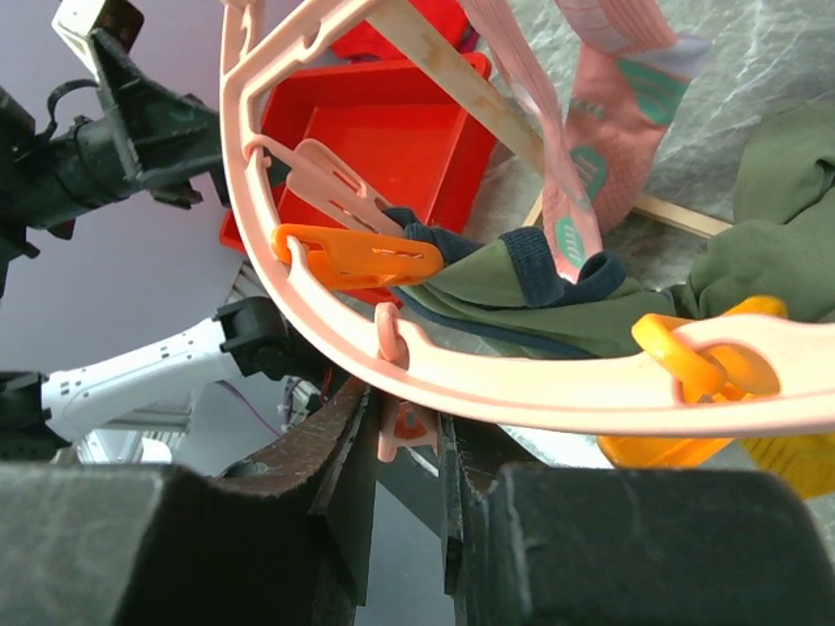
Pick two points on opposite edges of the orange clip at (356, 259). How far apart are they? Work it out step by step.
Physical span ~ 2.0 cm
Edge pixels: (353, 288), (359, 232)
Apparent span = sqrt((359 - 353)**2 + (288 - 232)**2) = 56 px
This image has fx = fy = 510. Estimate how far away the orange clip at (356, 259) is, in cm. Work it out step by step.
Distance = focal length * physical span / apparent span = 510 * 2.0 / 56 = 18.2 cm
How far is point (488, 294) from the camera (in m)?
0.199
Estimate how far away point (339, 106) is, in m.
0.816
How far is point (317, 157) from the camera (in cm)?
21.9
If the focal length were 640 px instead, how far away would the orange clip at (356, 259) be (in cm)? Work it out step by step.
Distance = focal length * physical span / apparent span = 640 * 2.0 / 56 = 22.9 cm
